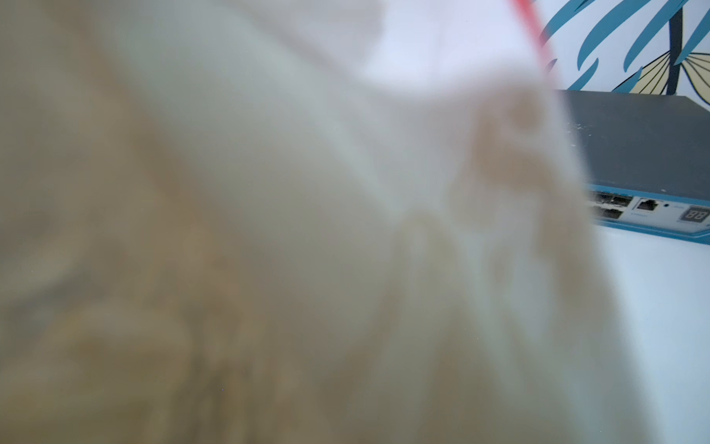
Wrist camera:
**Given the dark network switch seen at (645,154) and point (287,412), return the one farther from the camera.**
dark network switch seen at (645,154)

**For this image, determine the depth of point (638,268). (in metres) Leave out the unit.**
0.248

**Seen from the camera, which is farther off, point (623,210) or point (656,0)?**
point (656,0)

**Estimate depth: point (322,394). (in metres) Leave out the unit.**
0.166

**How far back from the lens is point (649,50) in metres? Leave out the unit.**
0.411

